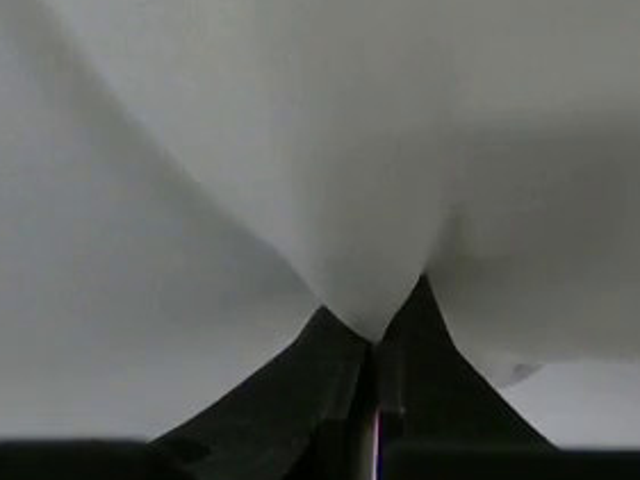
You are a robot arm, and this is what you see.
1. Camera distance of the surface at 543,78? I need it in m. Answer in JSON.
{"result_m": 0.121}
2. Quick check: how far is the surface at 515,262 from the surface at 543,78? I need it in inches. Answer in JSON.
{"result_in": 1.2}
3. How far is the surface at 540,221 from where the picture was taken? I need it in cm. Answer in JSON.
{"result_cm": 13.3}
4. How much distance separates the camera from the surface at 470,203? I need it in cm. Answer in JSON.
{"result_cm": 13.4}
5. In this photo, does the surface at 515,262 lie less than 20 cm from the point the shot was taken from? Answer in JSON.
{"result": true}
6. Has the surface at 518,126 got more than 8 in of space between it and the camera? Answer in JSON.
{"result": false}
